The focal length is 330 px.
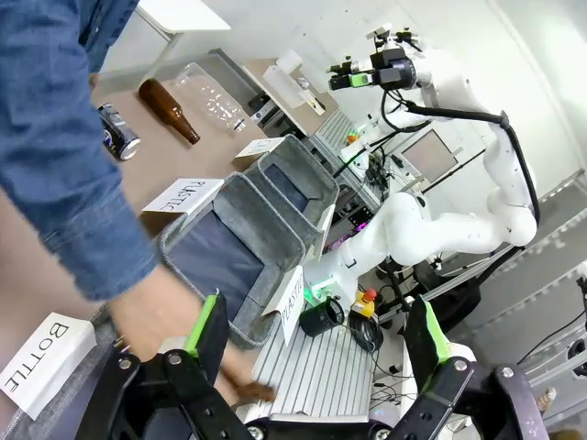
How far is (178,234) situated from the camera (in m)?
0.519

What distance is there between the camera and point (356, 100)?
275.5cm

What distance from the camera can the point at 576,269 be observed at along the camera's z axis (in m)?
2.367

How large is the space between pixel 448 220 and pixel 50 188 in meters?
0.872

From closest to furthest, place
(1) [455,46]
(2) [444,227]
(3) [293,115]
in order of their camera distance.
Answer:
(2) [444,227], (3) [293,115], (1) [455,46]

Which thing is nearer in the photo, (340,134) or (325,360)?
(325,360)

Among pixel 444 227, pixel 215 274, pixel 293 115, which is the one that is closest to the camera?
pixel 215 274

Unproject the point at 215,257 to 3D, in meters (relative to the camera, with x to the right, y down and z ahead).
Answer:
(-0.157, 0.037, 0.603)

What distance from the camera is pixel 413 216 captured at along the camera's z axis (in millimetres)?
853

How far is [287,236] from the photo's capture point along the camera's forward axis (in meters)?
0.683

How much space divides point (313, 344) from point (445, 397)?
0.874 m

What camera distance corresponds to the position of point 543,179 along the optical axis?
2801 mm

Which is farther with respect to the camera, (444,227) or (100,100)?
(444,227)

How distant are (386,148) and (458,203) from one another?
3.491 ft

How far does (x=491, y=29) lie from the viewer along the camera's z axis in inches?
86.58

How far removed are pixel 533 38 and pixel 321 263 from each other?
299.2 cm

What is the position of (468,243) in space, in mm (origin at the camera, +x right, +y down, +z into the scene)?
(456, 16, 821)

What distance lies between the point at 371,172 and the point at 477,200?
1.644 meters

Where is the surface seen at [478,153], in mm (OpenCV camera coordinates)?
(1711, -805, 2803)

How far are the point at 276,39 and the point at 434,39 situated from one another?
1436 mm

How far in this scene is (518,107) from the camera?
8.224 ft

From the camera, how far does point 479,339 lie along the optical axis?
2954 mm
